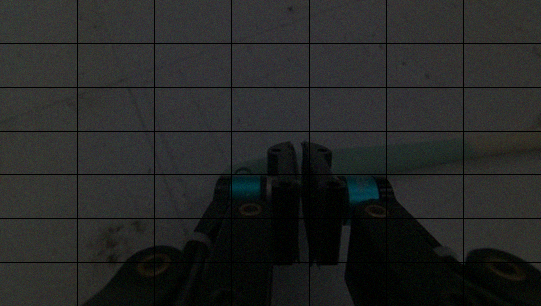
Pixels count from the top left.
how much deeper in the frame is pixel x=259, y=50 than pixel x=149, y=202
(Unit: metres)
About 0.042 meters
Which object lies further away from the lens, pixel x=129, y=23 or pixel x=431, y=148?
Pixel x=129, y=23
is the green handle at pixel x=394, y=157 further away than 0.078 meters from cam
Yes
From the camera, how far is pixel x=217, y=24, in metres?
About 0.163 meters
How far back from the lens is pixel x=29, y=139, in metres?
About 0.123 meters
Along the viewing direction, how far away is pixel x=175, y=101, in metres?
About 0.136 meters
